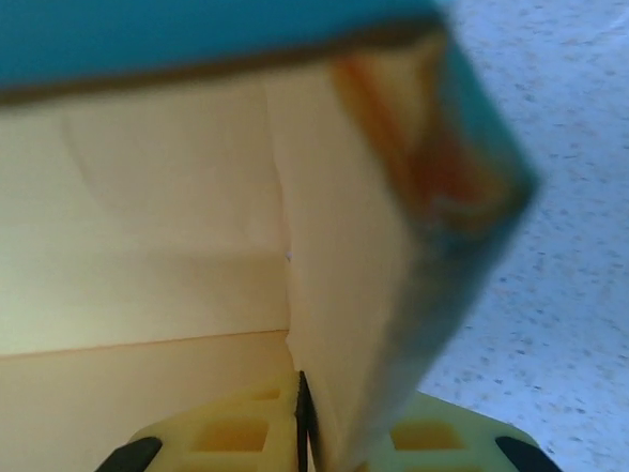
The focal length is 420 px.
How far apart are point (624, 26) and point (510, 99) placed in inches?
3.68

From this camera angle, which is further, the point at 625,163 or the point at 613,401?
the point at 625,163

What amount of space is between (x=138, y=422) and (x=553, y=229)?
0.615ft

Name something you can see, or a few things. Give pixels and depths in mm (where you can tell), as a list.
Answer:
- paper box [351,299]
- pale inner panels [137,245]: 144 mm

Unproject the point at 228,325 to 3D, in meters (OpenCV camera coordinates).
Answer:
(-0.033, 0.035, 0.161)

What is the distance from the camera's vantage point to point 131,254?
0.473 feet

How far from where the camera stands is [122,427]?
14.2cm

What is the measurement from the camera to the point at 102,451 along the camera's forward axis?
13.8cm

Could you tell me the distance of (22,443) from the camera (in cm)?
13.4

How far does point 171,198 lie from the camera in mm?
142

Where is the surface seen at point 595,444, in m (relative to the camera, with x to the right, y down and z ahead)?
(0.119, 0.089, 0.174)

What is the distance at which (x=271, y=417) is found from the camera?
69mm

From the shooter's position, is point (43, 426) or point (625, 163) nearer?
point (43, 426)

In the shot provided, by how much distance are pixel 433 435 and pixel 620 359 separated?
0.167m

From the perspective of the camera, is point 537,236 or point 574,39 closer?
point 537,236

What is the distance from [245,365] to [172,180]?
73mm

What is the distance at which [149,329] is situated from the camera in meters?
0.155

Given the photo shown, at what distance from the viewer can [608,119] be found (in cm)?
20.8
